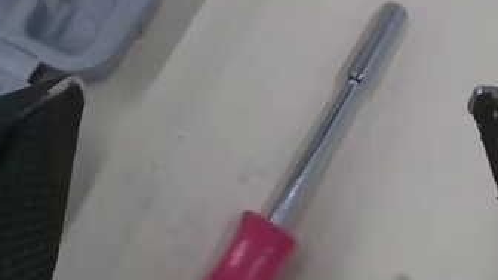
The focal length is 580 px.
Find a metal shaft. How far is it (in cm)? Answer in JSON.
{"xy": [377, 46], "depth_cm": 20.0}
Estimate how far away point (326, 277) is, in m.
0.17
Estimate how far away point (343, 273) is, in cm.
17.5
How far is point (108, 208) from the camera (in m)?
0.18
